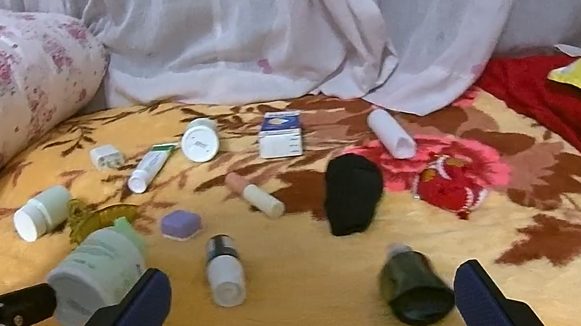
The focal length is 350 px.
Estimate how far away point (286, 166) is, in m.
0.41
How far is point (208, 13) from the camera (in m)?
0.62
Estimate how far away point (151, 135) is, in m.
0.54
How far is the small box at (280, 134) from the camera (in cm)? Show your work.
Physical size ≈ 5.2 cm
Edges: (258, 136), (301, 133)
Size in the image = √((301 − 258)² + (136 − 133)²) = 43 px
Depth = focal length × physical size ÷ size in the image = 350 × 5.2 ÷ 43 = 42.3 cm
